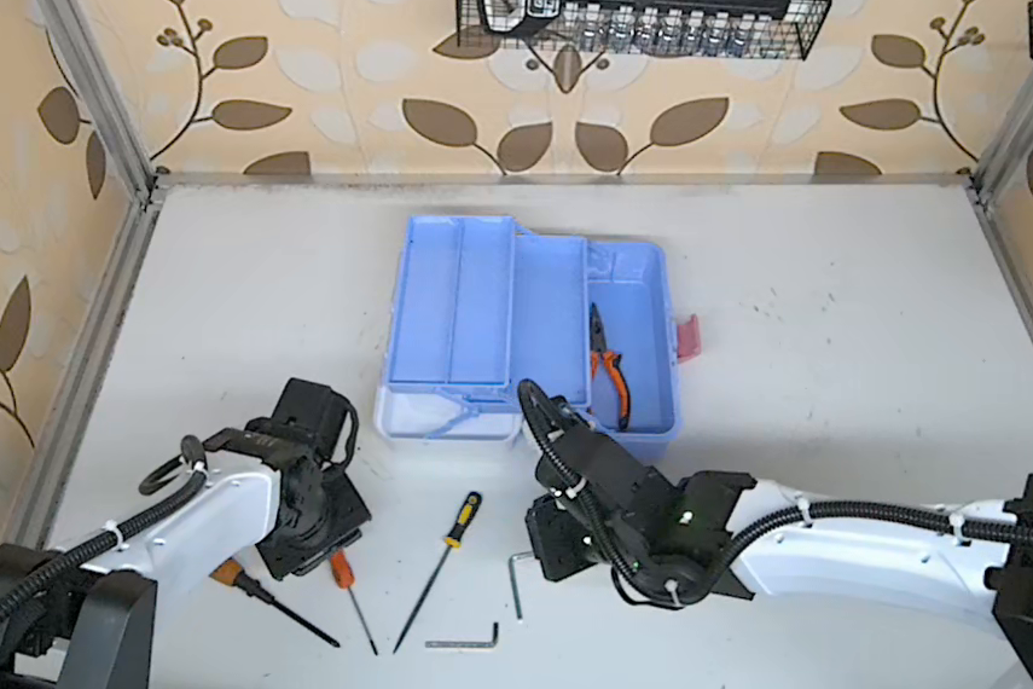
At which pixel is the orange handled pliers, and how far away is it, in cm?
(601, 358), 103.2 cm
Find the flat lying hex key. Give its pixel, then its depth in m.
(492, 643), 0.842 m
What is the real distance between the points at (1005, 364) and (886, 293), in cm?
15.4
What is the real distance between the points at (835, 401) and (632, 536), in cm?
45.9
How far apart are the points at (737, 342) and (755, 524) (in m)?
0.526
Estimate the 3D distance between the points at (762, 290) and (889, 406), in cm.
20.3
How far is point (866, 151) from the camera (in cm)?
123.3
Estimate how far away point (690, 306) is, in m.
1.104
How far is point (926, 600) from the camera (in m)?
0.504
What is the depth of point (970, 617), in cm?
48.4
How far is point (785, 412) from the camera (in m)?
0.998
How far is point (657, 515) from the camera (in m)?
0.662
